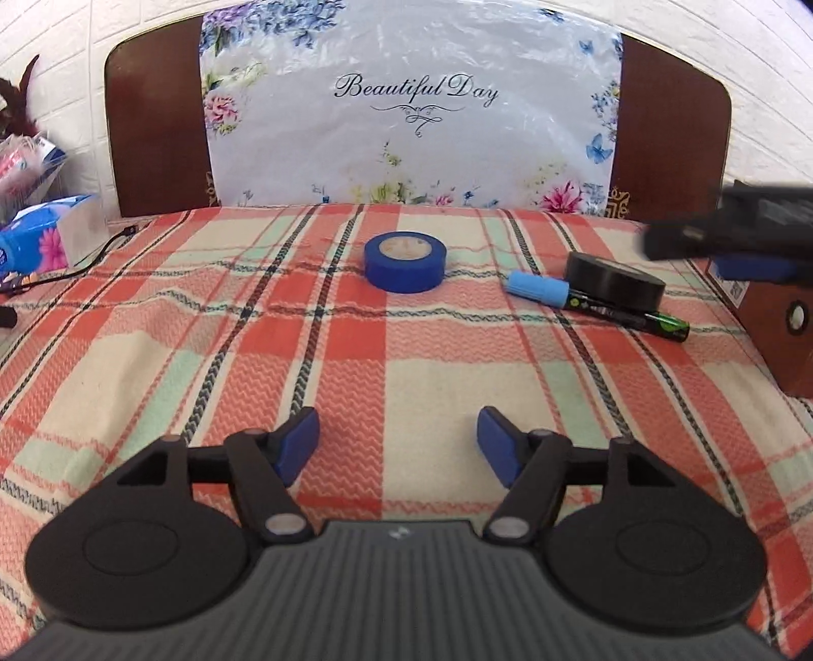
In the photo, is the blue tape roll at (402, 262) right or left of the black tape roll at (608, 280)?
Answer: left
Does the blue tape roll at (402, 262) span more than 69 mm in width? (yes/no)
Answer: no
